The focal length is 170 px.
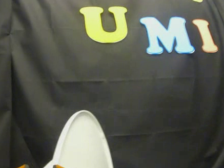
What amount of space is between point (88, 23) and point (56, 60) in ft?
1.218

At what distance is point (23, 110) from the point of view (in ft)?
3.222

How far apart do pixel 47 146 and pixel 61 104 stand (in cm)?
35.1

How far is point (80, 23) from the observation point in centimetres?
108.4

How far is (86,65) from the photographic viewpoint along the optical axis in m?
1.067

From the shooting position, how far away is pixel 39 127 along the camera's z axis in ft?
3.284

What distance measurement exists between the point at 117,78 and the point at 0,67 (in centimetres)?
73.5

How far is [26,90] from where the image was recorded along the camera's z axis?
0.969 meters

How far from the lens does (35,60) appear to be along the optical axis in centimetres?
102.3

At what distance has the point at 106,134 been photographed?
3.452 feet

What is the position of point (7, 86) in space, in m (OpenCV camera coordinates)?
(-0.627, 0.009, 0.883)

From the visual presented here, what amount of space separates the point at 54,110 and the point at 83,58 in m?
0.440

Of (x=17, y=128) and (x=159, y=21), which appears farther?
(x=159, y=21)

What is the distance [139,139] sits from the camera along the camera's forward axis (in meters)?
1.065

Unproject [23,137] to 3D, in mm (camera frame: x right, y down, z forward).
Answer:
(-594, 432, 999)

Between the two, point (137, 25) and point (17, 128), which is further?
point (137, 25)
